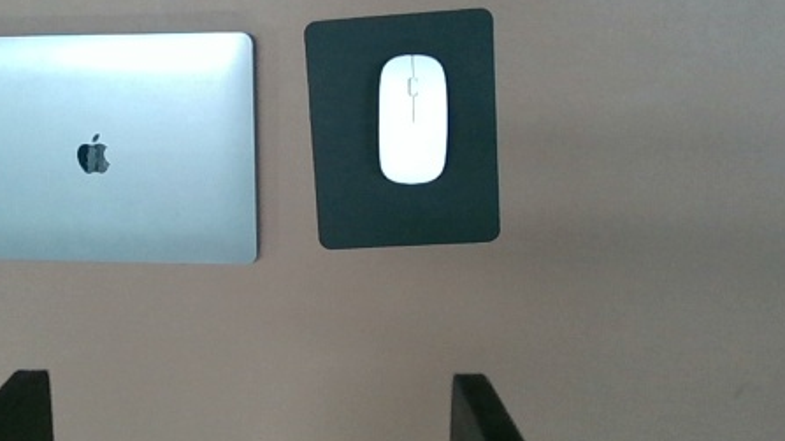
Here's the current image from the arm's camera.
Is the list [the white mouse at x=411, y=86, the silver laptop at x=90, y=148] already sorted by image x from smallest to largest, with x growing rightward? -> No.
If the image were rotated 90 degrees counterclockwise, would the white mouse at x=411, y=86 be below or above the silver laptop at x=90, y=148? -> Above.
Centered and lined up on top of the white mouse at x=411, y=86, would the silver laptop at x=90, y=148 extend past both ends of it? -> Yes.
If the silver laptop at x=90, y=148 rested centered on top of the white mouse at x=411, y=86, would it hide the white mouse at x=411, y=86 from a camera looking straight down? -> Yes.
